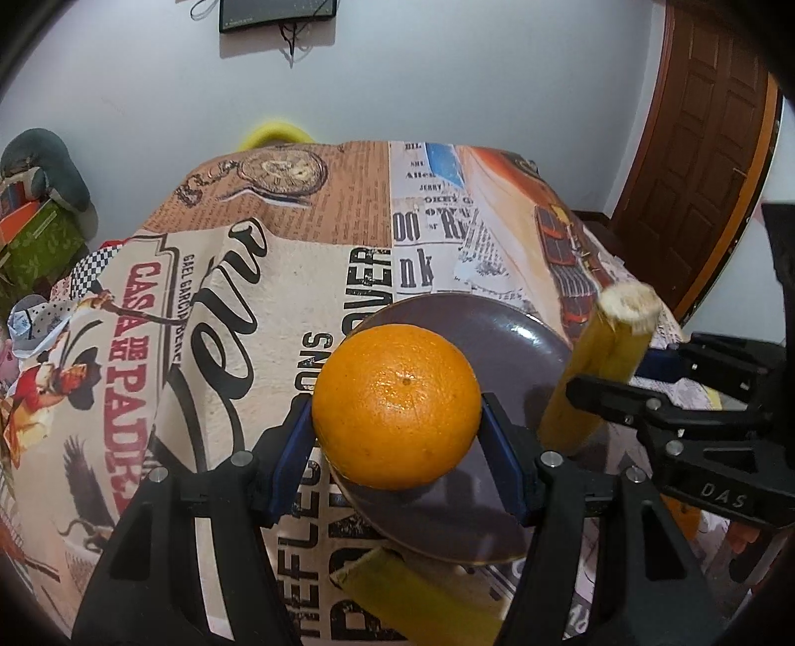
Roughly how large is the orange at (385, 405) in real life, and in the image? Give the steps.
Actual size ≈ 5.9 cm
Opposite edges: (312, 401), (480, 412)
Size in pixels = sqrt((480 - 312)^2 + (412 - 401)^2) = 168 px
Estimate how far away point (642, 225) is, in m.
1.453
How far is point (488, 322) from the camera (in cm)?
23.0
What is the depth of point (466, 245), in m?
0.317
